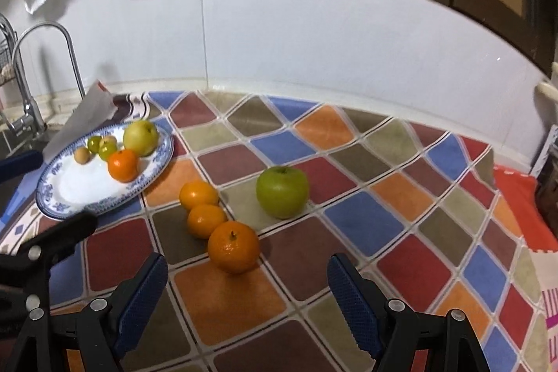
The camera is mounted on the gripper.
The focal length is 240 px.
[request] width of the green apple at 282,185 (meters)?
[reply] 0.047 metres
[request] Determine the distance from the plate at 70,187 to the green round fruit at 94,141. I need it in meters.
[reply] 0.086 metres
